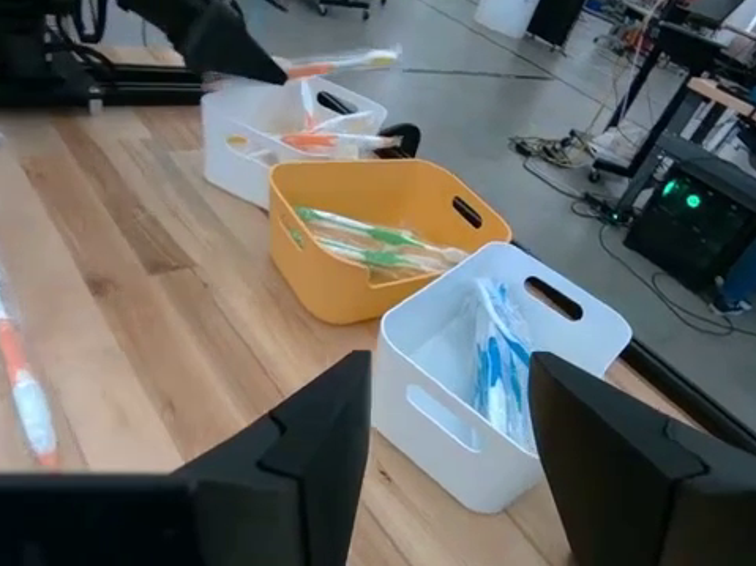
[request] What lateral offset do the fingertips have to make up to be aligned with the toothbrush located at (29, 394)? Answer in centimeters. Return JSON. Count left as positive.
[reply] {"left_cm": 23.1}
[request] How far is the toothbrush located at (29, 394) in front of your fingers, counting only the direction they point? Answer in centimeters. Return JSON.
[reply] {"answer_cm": 16.1}
